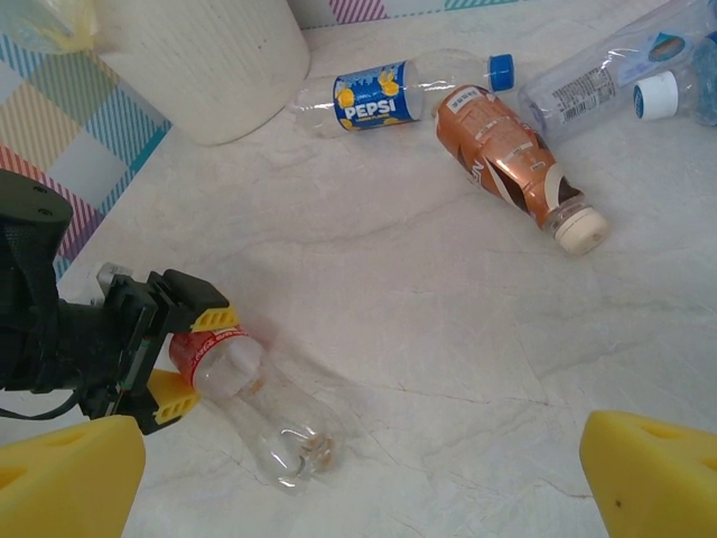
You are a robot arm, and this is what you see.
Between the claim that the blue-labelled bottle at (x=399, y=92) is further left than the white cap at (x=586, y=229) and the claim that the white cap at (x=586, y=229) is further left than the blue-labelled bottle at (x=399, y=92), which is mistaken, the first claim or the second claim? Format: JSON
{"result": "the second claim"}
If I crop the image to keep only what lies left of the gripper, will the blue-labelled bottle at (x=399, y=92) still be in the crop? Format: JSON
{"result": "no"}
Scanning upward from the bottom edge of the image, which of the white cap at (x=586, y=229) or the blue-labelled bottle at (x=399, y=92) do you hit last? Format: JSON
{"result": "the blue-labelled bottle"}
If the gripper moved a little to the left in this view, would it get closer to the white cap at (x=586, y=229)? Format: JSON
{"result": "no"}
